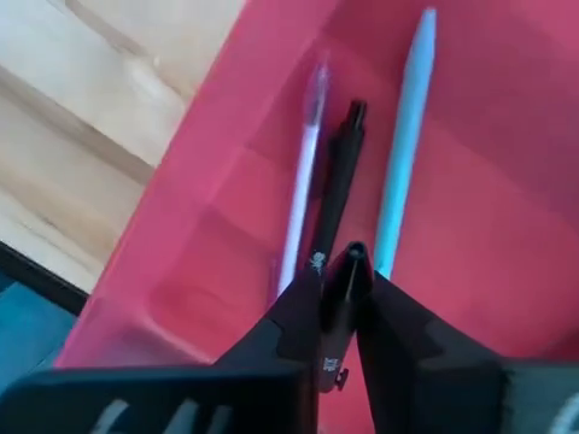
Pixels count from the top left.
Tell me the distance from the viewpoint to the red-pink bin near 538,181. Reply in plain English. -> Measured from the camera, the red-pink bin near 538,181 is 142 mm away.
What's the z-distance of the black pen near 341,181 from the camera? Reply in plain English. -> Measured from the camera, the black pen near 341,181 is 156 mm away.
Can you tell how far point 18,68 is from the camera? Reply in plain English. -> The picture puts point 18,68 at a depth of 167 mm.
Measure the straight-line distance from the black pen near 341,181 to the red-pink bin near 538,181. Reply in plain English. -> From the black pen near 341,181 to the red-pink bin near 538,181 it is 74 mm.
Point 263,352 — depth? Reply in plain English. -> From the look of it, point 263,352 is 62 mm from the camera.
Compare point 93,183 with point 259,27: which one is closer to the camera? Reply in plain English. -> For point 93,183 versus point 259,27, closer to the camera is point 259,27.
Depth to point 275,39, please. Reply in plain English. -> In this image, the depth of point 275,39 is roughly 141 mm.
